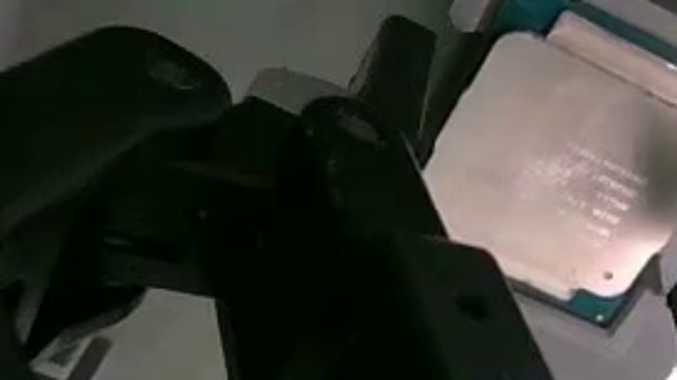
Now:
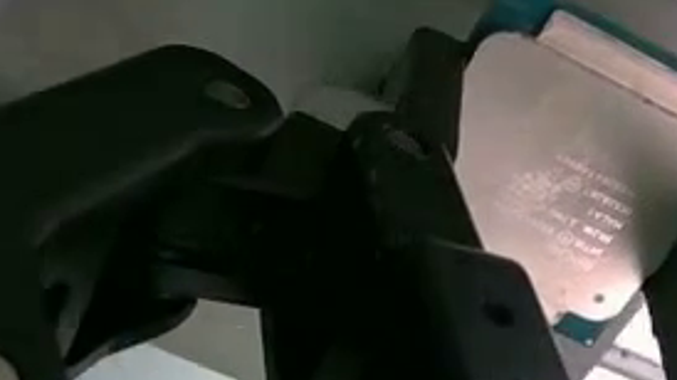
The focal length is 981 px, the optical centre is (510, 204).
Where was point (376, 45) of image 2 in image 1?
hidden
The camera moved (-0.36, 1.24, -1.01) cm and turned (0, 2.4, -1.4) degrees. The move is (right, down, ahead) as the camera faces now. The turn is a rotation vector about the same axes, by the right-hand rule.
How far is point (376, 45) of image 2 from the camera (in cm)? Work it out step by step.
Same point in image 1: hidden, so can't triangulate
Depth by eye: about 18.4 cm
